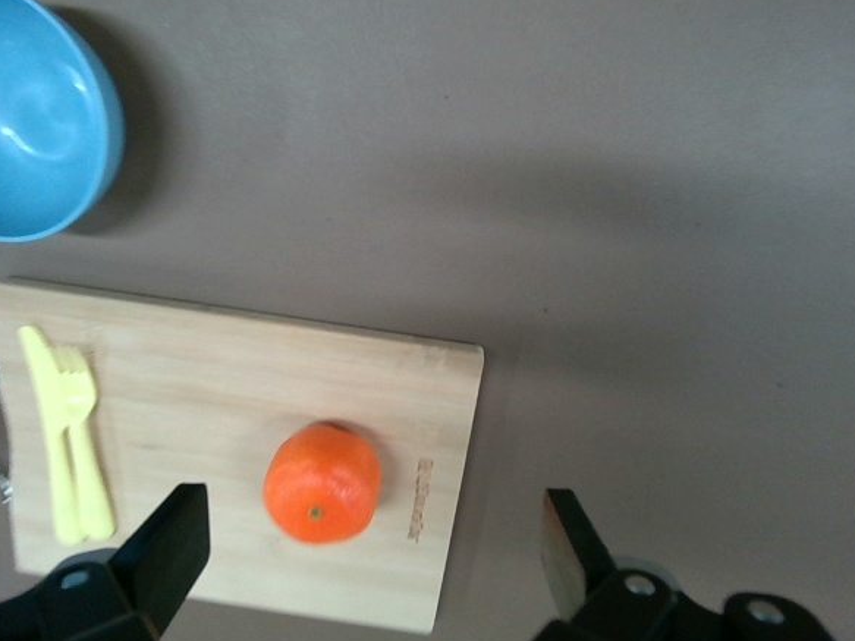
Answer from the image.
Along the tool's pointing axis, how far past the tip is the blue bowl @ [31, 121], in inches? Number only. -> 7.4
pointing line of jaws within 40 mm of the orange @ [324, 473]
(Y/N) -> N
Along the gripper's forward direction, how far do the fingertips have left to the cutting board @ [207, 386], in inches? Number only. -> 8.6
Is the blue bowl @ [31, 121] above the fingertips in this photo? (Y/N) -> Y
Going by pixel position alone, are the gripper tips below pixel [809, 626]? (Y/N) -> N
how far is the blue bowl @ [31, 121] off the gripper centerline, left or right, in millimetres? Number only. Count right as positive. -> -219
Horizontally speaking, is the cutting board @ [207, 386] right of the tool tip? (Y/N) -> N
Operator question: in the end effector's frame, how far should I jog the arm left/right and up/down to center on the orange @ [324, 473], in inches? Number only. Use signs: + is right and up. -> -1.7, -2.1
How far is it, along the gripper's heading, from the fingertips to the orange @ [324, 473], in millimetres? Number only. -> 172
